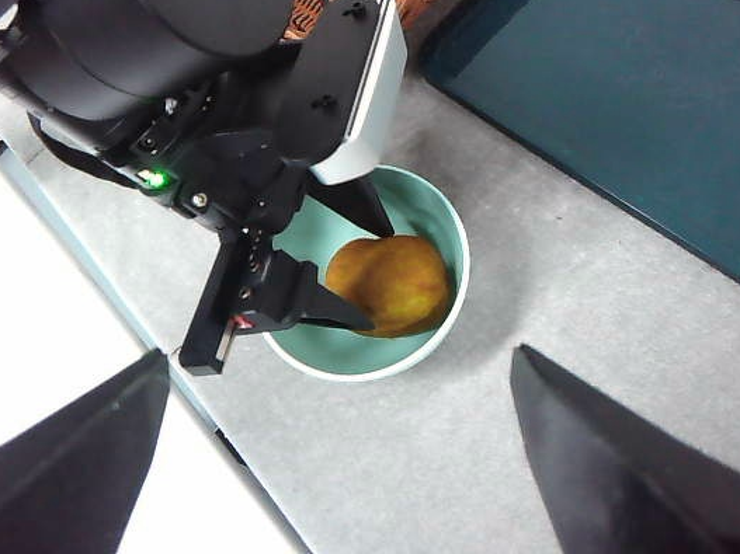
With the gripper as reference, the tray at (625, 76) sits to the right.
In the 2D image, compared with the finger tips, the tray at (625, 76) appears higher.
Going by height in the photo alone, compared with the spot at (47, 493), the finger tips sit higher.
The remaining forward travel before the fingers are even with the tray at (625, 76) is 28.5cm.
